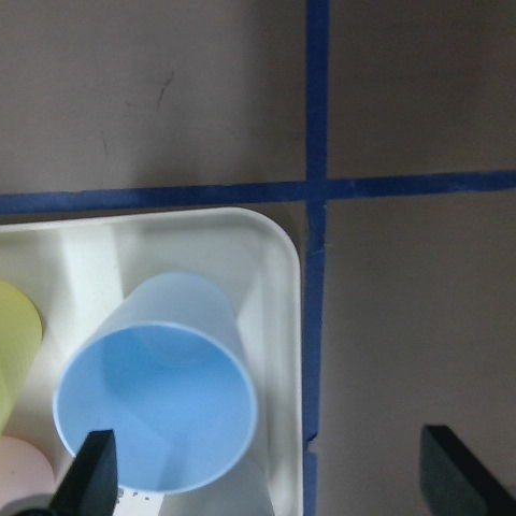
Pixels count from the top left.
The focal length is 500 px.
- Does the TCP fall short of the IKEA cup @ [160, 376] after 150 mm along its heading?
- no
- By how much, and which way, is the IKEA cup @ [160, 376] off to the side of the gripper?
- 47 mm to the left
